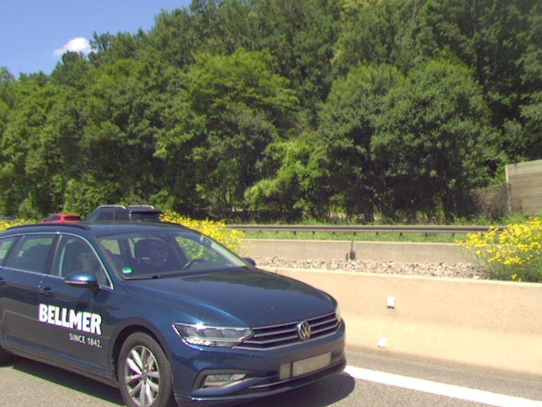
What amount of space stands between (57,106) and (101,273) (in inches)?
2330

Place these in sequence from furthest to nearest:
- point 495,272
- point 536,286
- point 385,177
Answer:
point 385,177 → point 495,272 → point 536,286

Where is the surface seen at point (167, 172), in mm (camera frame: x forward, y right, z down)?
(45599, -7379, -2170)

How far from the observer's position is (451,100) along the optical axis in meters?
29.2

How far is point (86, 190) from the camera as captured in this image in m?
53.4

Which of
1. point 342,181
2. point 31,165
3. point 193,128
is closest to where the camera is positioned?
point 342,181

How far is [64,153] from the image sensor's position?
55367 mm

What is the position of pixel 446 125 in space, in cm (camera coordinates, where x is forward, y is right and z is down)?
(2863, 816, -350)

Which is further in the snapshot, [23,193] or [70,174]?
[23,193]

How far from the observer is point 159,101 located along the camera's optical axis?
45.7m

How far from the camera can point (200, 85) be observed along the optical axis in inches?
1638

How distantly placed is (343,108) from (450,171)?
6.86 m

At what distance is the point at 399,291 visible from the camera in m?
6.52

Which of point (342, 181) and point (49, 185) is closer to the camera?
point (342, 181)

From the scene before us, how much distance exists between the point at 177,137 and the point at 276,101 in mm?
7195

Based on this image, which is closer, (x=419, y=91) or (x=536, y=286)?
(x=536, y=286)

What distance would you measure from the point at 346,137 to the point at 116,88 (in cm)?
2310

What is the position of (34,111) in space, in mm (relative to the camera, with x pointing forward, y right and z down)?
(60647, -22255, -8513)

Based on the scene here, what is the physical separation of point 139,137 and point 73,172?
13.8 m

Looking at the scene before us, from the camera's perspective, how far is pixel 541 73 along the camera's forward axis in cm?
4030

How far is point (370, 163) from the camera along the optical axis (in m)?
34.3

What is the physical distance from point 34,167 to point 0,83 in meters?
18.9

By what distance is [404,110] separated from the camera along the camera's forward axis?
2987 centimetres
